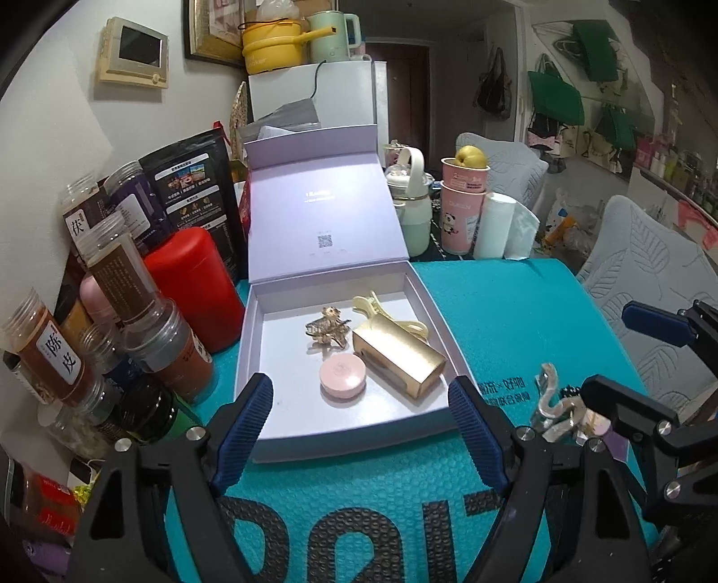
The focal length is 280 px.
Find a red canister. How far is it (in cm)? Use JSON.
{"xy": [188, 270], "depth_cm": 26.6}
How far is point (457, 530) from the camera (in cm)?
16.9
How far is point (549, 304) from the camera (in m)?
0.368
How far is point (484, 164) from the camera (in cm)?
38.2
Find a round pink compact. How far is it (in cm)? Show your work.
Pixel: (342, 373)
Opposite edges: (319, 376), (365, 376)
Size in pixels = 365 - 319 = 46 px
Physical size ≈ 4.9 cm
Depth = focal length * physical size / size in pixels = 280 * 4.9 / 46 = 29.8 cm
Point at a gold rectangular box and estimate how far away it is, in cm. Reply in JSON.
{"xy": [409, 363], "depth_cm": 26.9}
